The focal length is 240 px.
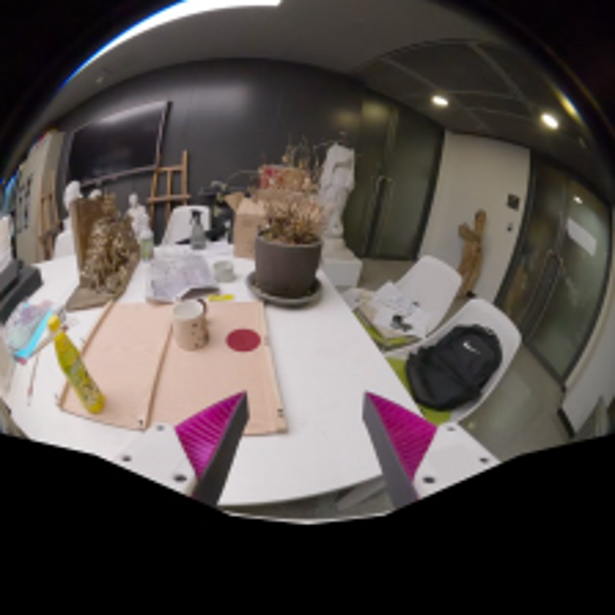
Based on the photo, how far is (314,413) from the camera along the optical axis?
1.500 feet

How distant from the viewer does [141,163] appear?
1730mm

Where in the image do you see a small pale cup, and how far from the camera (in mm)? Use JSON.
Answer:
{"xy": [190, 319], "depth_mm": 508}

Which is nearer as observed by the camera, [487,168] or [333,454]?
[333,454]

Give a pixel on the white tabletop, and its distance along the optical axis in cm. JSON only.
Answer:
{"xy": [317, 372], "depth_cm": 55.9}

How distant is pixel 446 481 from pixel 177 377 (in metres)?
0.542

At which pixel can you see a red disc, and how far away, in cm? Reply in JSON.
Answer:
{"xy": [242, 341], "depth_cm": 60.5}

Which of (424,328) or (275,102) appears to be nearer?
(424,328)

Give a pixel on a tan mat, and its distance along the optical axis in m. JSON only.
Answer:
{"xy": [171, 372], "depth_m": 0.474}

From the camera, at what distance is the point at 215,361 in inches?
21.06

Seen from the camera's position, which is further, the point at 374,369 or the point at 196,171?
the point at 196,171

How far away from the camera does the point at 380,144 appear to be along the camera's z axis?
269.9cm

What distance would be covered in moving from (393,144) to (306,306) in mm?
3284

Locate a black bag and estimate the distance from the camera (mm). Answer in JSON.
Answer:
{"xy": [454, 363], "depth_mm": 841}

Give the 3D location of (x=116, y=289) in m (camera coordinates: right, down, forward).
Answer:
(-0.684, -0.061, 0.649)

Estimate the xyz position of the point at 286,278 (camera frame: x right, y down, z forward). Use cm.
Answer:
(-6.6, -8.8, 74.6)

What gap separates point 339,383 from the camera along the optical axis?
0.538 meters

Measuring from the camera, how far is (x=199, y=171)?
6.936 feet

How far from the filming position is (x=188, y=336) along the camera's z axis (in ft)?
1.710

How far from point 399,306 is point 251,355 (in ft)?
3.733

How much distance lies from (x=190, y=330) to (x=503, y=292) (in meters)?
3.656

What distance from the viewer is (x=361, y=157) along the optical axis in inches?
108.64
